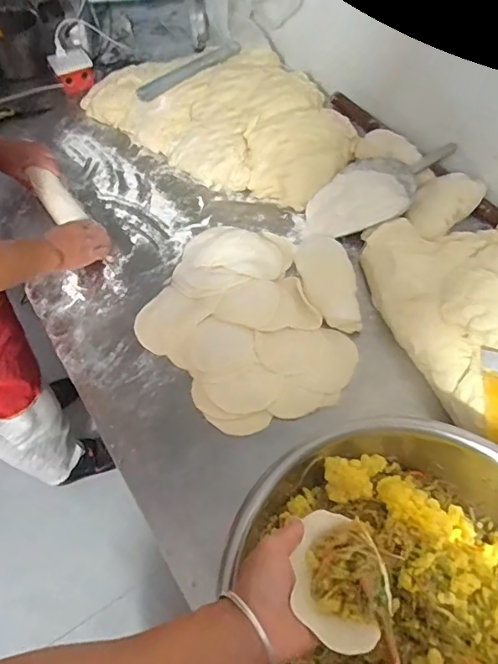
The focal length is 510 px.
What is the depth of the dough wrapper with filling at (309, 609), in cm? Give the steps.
Endpoints: (310, 513), (346, 655)
True size ~ 12.7 cm
Size in pixels = sqrt((346 - 310)**2 + (655 - 513)**2) = 146 px
Depth = focal length * true size / size in pixels = 510 * 12.7 / 146 = 44.4 cm
